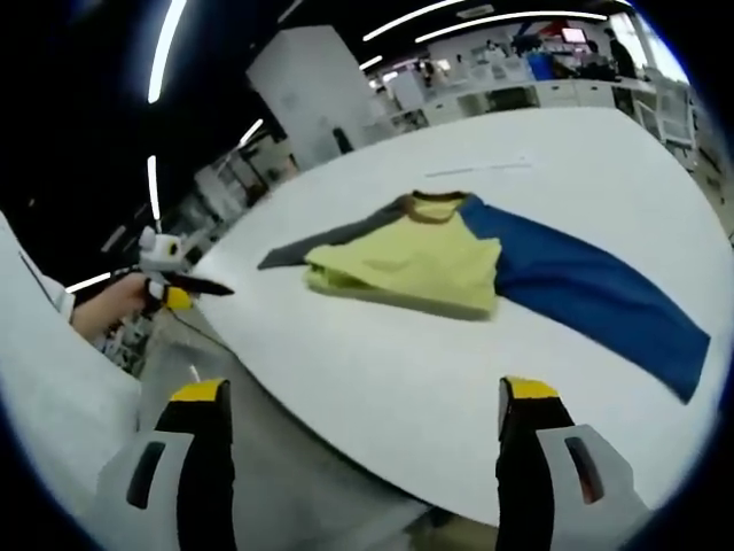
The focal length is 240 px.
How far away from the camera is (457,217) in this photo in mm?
354

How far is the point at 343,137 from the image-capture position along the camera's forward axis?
263.2 cm

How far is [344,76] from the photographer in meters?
2.46

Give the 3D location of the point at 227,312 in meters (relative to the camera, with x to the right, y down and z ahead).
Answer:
(-0.361, 0.099, 0.572)

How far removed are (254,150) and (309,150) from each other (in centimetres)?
174.5

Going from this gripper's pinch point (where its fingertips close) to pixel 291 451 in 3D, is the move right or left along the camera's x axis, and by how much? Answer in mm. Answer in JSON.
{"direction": "left", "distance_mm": 94}

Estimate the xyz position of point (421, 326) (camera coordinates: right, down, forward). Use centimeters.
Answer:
(6.6, 5.8, 27.0)

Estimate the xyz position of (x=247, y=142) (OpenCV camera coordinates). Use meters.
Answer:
(-2.252, -2.564, 3.830)

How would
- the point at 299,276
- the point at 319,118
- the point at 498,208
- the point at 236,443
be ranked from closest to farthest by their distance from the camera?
the point at 236,443 → the point at 498,208 → the point at 299,276 → the point at 319,118

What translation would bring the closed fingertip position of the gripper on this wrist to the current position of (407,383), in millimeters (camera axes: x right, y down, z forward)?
(33, 54, 98)

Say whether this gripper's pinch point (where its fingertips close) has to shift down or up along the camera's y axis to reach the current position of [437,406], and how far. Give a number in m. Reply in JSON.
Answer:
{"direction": "down", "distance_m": 0.065}

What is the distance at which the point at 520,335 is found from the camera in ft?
0.65

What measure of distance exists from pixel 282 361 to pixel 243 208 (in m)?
5.37

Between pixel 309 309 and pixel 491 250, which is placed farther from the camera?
pixel 309 309

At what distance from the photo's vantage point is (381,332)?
0.29m

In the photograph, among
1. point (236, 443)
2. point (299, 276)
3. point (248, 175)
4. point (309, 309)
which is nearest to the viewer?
point (236, 443)

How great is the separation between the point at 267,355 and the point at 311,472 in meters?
0.22

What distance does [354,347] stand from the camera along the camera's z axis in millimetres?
295

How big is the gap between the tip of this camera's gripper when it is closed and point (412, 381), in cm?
11.6

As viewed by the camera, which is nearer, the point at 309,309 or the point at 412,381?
the point at 412,381

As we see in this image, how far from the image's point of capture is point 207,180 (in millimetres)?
4151

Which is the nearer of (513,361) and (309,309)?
(513,361)

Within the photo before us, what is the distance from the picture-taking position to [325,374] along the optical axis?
0.28 metres

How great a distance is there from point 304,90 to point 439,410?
3.47 m

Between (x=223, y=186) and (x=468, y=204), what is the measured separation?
5.47 meters

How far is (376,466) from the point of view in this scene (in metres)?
0.17

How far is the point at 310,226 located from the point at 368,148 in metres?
0.77
